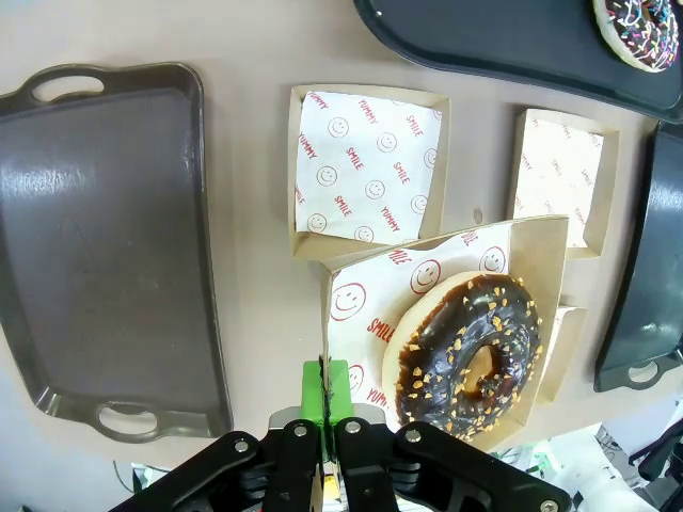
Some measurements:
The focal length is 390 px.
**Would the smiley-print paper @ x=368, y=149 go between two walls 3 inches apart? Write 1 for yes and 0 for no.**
0

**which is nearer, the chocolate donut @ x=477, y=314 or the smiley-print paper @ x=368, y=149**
chocolate donut

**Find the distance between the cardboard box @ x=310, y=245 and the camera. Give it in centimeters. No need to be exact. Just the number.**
35

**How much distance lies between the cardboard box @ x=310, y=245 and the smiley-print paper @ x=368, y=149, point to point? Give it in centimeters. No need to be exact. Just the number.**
10

